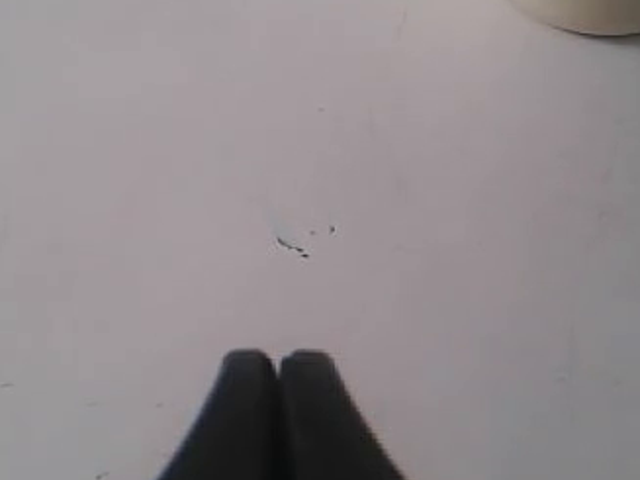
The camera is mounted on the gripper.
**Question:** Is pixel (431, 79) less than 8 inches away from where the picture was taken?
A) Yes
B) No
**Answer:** B

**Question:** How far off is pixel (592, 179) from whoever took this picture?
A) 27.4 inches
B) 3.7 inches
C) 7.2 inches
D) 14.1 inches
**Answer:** D

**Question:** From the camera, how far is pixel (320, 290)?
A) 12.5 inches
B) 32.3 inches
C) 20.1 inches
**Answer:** A

